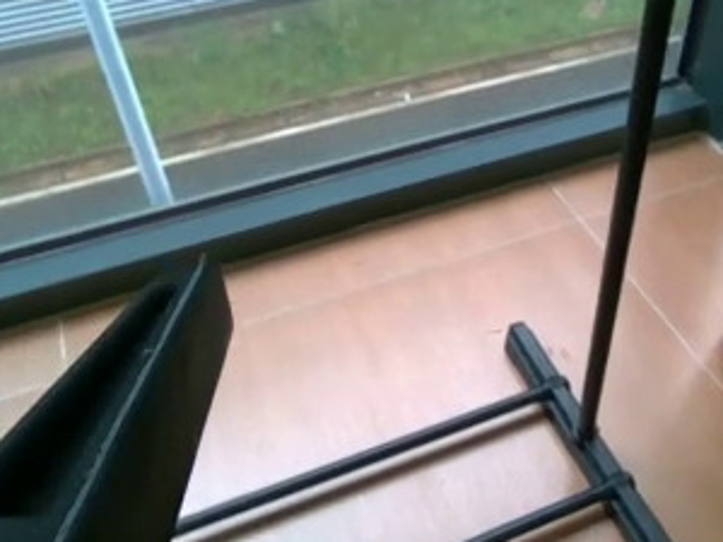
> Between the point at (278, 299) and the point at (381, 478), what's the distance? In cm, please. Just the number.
35.4
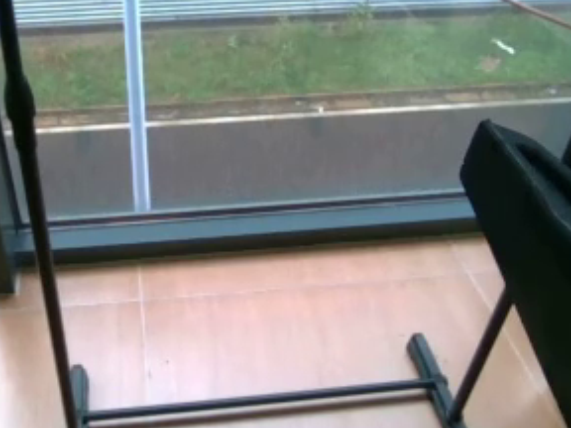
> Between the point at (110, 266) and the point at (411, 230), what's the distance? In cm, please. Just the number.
74.7
